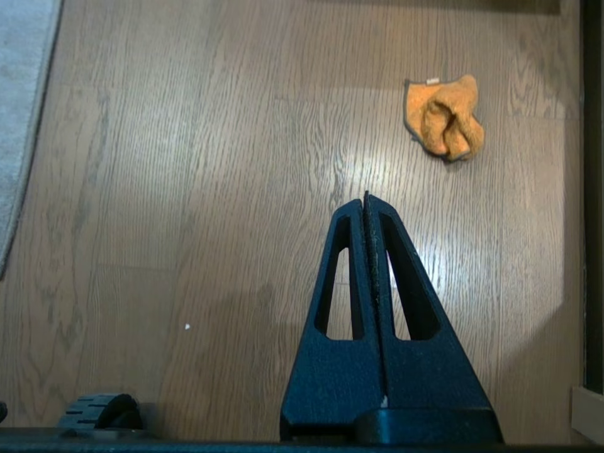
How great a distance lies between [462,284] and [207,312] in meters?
0.391

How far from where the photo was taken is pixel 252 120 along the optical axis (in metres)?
0.670

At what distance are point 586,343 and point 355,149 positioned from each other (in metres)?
0.453

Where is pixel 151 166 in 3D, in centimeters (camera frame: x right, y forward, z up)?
(-24.5, 67.5, 9.8)

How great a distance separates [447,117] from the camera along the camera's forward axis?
59.3 centimetres

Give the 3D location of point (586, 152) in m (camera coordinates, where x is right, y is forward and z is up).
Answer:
(0.446, 0.597, 0.116)

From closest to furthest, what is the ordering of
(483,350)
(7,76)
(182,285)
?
1. (483,350)
2. (182,285)
3. (7,76)

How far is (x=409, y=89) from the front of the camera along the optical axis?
0.651m

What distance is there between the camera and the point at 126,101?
0.697 metres

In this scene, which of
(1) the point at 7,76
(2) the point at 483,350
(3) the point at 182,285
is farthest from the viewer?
(1) the point at 7,76

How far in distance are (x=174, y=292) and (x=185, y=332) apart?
0.063 meters

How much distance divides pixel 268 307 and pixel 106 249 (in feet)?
0.915

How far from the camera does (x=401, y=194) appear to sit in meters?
0.626

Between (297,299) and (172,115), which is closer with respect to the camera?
(297,299)

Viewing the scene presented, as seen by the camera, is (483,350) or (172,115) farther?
(172,115)

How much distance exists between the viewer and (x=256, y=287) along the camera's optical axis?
62.7 cm

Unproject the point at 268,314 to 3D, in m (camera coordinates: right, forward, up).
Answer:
(-0.051, 0.619, -0.134)

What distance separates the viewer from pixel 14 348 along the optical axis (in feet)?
2.143

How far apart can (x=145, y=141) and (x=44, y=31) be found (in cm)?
27.5

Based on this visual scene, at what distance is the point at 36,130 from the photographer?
0.701 meters

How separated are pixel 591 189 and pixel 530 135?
12.5cm

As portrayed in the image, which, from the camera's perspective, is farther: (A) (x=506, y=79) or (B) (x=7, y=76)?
(B) (x=7, y=76)

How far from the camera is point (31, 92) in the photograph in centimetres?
70.8
